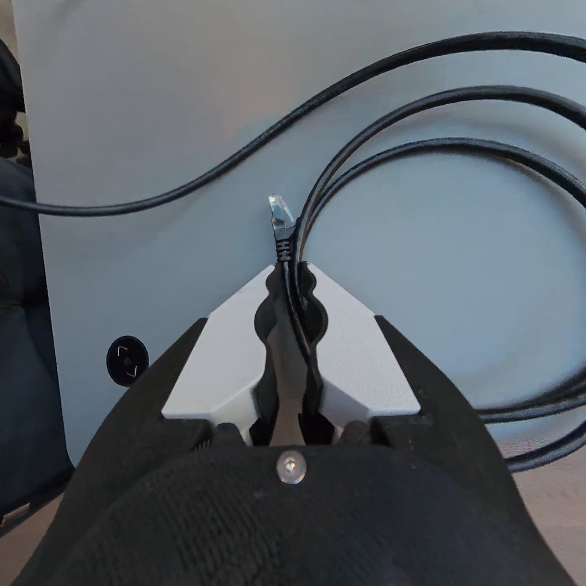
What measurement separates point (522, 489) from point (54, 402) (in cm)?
33.5

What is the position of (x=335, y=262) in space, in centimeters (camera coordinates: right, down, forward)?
(2.6, -1.9, 15.1)

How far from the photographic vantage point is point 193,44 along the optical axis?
17.8cm

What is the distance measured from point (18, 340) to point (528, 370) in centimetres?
36.4

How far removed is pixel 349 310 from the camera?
98 mm

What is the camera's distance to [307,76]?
159 millimetres

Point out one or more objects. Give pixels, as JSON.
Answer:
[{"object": "black cable", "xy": [417, 147]}]

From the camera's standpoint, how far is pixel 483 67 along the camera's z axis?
136 millimetres

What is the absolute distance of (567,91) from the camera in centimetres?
12.7

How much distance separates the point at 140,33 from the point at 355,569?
0.304m

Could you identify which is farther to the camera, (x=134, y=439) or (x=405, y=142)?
(x=405, y=142)

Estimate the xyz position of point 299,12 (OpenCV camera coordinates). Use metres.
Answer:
(0.005, -0.181, 0.161)

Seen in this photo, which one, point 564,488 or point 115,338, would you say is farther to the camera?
point 115,338

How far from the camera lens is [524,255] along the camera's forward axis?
0.129m

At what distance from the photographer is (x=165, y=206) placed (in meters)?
0.179

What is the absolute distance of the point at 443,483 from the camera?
0.158 ft

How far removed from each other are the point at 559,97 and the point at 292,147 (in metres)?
0.134
